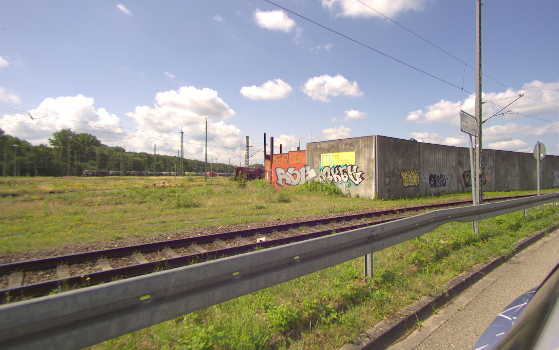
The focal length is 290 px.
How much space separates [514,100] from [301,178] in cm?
1671

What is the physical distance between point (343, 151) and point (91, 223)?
51.0 ft

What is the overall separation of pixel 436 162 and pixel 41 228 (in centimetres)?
2463

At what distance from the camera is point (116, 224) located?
9.51 meters

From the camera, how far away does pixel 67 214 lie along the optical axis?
34.7ft

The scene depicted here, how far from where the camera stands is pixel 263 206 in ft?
43.0

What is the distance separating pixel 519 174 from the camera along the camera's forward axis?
30.3 metres

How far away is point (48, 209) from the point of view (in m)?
12.7

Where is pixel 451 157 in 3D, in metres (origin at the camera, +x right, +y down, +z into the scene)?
(14.93, -1.20, 24.54)

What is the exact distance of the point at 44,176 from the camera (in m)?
60.0

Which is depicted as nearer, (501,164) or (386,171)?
(386,171)

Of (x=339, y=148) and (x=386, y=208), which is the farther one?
(x=339, y=148)

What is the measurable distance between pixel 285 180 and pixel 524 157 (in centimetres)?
2659

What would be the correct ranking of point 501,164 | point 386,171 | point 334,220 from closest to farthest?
point 334,220, point 386,171, point 501,164

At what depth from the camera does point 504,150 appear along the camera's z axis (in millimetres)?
28830

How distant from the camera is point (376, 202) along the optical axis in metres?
16.5

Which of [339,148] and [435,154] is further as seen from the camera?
[435,154]

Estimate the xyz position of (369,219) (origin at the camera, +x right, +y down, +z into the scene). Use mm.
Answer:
(3560, 1751, 10960)

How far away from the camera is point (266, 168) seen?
93.6ft

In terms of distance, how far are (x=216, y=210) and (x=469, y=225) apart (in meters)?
9.06

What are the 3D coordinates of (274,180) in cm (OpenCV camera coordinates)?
(-14, 81, 2631)

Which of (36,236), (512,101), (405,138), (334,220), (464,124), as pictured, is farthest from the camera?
(512,101)

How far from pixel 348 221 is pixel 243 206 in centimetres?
490
